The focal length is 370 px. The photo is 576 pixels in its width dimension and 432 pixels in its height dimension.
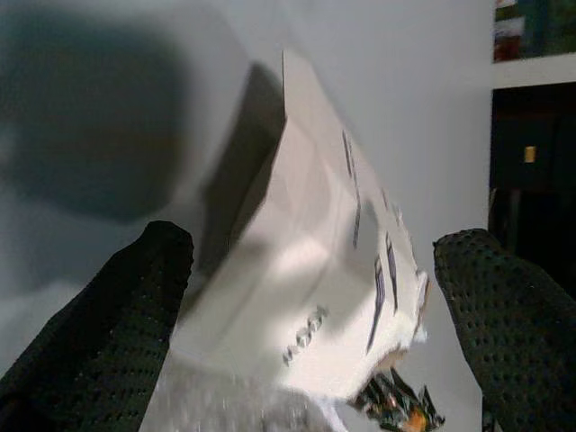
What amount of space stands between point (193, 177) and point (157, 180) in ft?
0.040

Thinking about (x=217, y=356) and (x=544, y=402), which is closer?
(x=544, y=402)

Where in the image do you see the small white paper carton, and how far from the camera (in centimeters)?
(314,287), 10.8 centimeters

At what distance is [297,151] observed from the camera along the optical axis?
0.097m

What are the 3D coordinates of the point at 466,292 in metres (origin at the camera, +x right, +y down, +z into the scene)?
(0.042, 0.019, 0.084)

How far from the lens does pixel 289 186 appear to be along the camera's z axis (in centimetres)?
9.2

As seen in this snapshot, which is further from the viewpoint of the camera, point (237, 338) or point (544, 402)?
point (237, 338)

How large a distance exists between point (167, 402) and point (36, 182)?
6.6 cm

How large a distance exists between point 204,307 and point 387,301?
81mm

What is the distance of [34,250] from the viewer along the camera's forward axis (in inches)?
3.18

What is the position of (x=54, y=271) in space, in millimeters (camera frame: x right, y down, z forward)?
(-53, 14, 85)

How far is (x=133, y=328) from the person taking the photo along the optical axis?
68mm

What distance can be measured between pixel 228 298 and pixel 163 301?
0.020 m

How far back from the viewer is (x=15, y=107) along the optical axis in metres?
0.073

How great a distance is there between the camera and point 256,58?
12.3cm

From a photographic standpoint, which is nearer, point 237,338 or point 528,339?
point 528,339

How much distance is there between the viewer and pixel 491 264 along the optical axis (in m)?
0.078

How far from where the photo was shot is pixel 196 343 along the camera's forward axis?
97mm
